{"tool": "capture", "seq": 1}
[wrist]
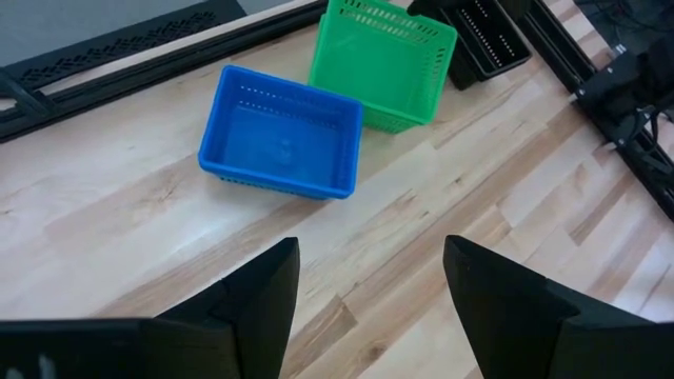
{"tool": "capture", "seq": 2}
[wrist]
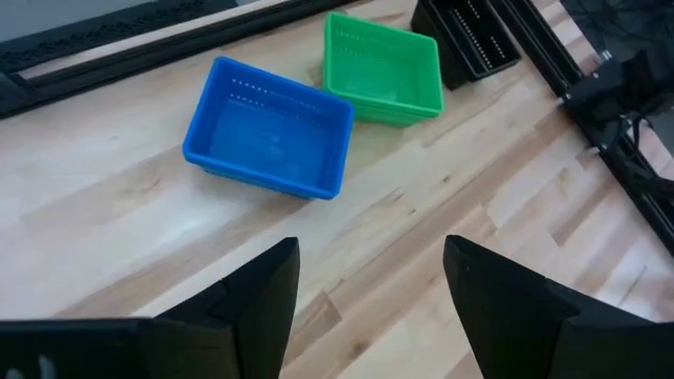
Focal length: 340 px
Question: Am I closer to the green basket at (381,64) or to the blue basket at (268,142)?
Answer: the blue basket

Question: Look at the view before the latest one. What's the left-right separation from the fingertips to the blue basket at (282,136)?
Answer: left by 8 cm

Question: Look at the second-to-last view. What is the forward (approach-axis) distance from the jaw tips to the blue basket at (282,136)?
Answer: 31 cm

